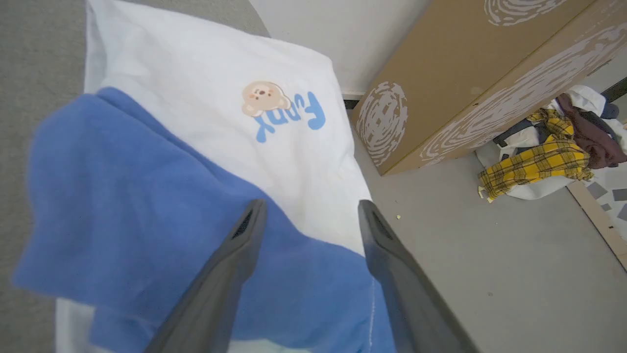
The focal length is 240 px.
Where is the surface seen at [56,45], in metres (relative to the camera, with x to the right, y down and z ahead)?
(-0.172, -0.088, 0.151)

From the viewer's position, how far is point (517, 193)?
3.038 feet

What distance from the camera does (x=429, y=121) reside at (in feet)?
1.857

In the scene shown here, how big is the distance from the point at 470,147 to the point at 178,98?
0.972 meters

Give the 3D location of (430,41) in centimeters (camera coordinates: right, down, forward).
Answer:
(26.8, -30.4, 53.5)

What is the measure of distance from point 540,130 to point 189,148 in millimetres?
1101

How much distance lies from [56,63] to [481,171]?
1.161 meters

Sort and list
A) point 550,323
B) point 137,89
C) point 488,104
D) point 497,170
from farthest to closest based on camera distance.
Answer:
point 497,170
point 550,323
point 488,104
point 137,89

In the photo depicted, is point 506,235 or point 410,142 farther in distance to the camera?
point 506,235

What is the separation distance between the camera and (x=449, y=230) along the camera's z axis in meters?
0.724

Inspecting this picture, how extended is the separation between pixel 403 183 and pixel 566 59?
451mm

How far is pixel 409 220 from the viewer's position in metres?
0.681

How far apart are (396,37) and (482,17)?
252mm

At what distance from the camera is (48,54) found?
0.145 metres

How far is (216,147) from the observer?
13.2 cm

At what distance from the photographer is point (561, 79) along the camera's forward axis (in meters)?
0.555

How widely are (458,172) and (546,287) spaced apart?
1.530 ft

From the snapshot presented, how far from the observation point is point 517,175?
81.9 cm

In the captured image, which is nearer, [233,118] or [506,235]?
[233,118]

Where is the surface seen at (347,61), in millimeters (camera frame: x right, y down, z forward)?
(100, -323, 675)

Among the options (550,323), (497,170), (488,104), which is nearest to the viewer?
(488,104)

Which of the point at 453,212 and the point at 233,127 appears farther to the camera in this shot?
the point at 453,212

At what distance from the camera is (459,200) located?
2.652 ft
